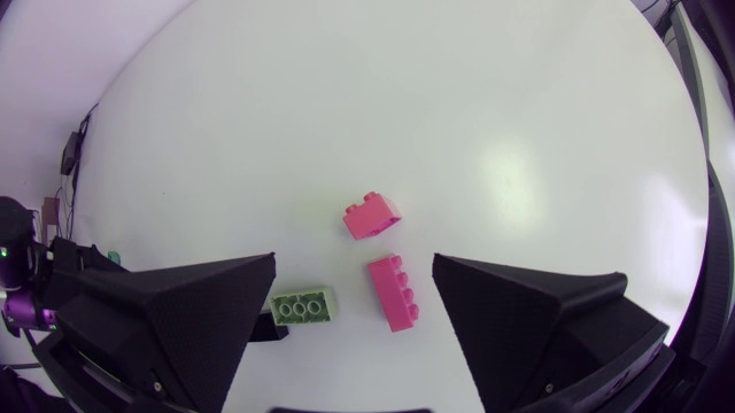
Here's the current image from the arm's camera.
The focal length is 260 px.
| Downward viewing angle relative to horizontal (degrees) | 76 |
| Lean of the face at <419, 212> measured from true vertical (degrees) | 90 |
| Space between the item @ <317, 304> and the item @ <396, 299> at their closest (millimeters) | 43 |
